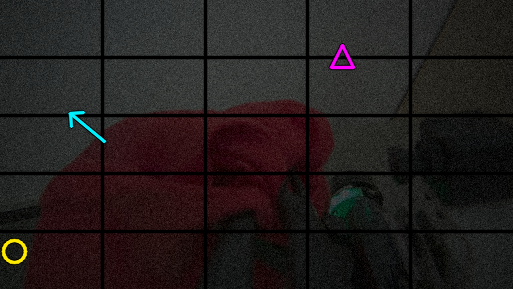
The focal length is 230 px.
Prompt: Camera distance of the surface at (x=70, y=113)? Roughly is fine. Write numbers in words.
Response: fifty-three centimetres

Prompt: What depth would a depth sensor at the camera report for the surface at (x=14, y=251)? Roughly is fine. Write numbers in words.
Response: fifty-five centimetres

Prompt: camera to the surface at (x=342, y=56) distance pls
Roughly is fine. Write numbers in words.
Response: one hundred centimetres

